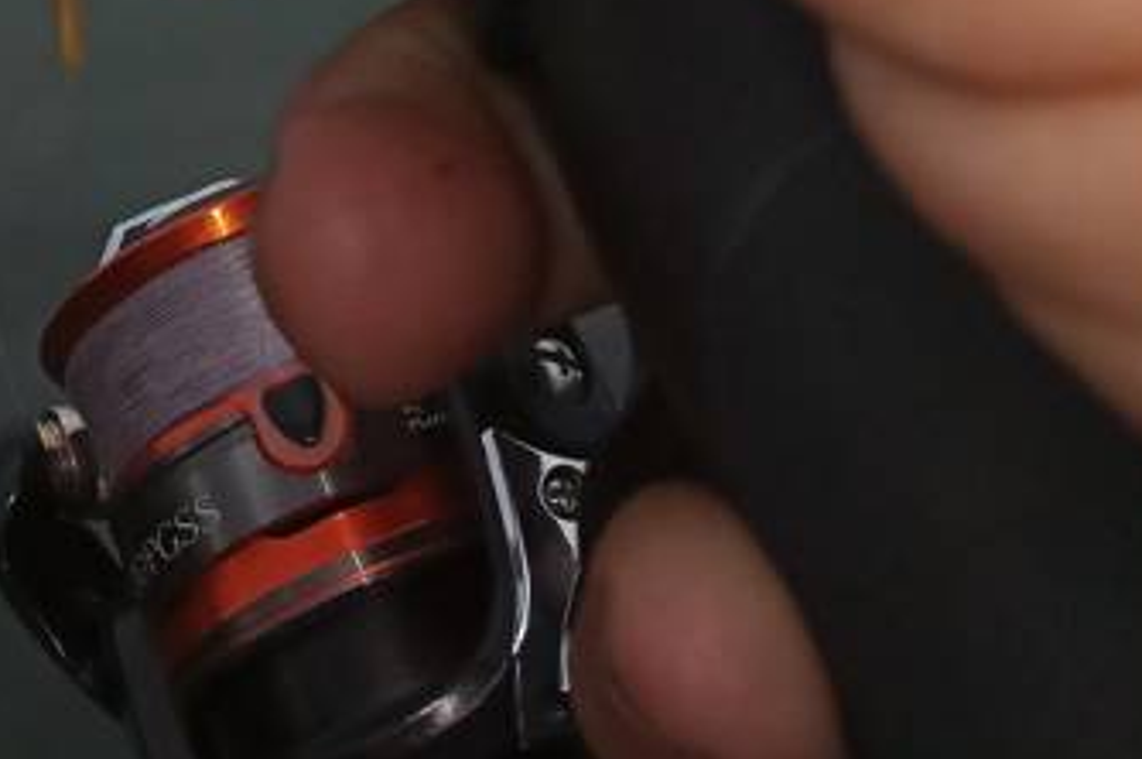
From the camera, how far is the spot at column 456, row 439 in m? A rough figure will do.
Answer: The spot at column 456, row 439 has a depth from the camera of 0.32 m.
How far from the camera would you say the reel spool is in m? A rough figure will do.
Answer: The reel spool is at a depth of 0.31 m.
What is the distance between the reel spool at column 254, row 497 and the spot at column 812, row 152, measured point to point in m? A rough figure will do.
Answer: As the crow flies, the reel spool at column 254, row 497 to the spot at column 812, row 152 is 0.11 m.
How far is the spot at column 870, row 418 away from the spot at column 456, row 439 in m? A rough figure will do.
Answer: The direct distance between the spot at column 870, row 418 and the spot at column 456, row 439 works out to 0.11 m.
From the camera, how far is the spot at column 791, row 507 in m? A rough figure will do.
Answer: The spot at column 791, row 507 appears at a camera distance of 0.21 m.
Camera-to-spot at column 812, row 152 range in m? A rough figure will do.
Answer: The spot at column 812, row 152 lies at roughly 0.21 m from the camera.
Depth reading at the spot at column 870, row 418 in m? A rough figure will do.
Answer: From where the picture was taken, the spot at column 870, row 418 is about 0.21 m away.
